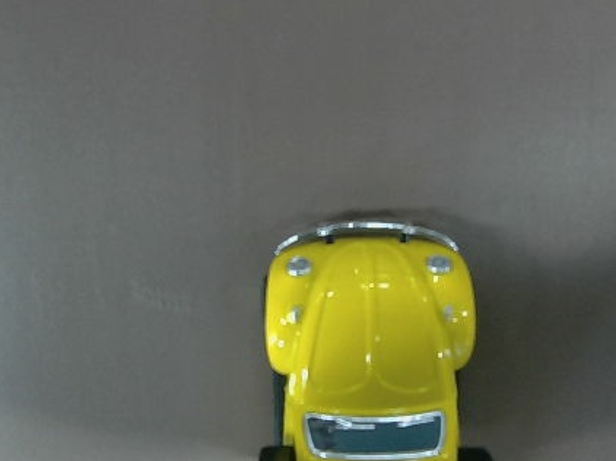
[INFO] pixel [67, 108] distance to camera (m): 0.16
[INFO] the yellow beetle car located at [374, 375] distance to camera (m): 0.14
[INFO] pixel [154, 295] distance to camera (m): 0.17
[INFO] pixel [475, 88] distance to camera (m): 0.16
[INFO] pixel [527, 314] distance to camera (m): 0.17
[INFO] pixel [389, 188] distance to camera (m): 0.16
